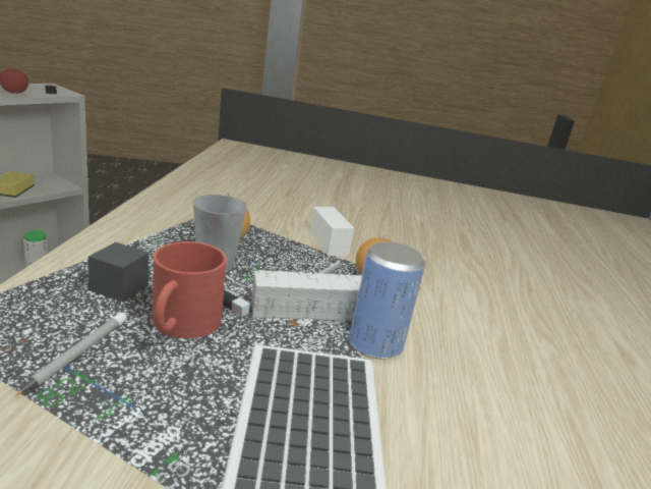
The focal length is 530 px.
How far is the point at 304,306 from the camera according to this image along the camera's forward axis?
0.65 metres

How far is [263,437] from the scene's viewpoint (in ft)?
1.49

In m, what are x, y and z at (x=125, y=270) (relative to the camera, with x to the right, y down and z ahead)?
(-0.233, 0.030, 0.615)

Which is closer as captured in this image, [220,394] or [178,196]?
[220,394]

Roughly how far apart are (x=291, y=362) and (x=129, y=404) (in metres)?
0.16

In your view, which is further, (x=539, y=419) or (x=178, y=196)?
(x=178, y=196)

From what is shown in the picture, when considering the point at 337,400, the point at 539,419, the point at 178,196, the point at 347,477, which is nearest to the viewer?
the point at 347,477

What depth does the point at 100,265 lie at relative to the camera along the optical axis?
619 mm

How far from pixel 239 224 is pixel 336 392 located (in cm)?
28.9

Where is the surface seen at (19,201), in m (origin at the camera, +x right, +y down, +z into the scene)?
(-0.859, -0.122, 1.482)

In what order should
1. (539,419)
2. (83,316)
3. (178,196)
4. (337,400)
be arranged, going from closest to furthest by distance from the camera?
(337,400)
(539,419)
(83,316)
(178,196)

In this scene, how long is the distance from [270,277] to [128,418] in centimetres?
23.6

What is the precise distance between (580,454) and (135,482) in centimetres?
41.0

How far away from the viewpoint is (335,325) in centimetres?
65.5

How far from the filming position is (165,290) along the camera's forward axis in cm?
53.6

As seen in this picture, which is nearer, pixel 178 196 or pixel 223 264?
pixel 223 264

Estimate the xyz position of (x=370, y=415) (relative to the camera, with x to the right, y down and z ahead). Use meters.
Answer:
(0.043, 0.161, 0.499)

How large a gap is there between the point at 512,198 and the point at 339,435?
3.199 ft

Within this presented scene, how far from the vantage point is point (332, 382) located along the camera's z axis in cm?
53.4

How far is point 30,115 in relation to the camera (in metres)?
1.58

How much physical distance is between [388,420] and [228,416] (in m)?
0.15

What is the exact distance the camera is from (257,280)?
63.4 centimetres

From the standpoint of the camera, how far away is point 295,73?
2.63 meters
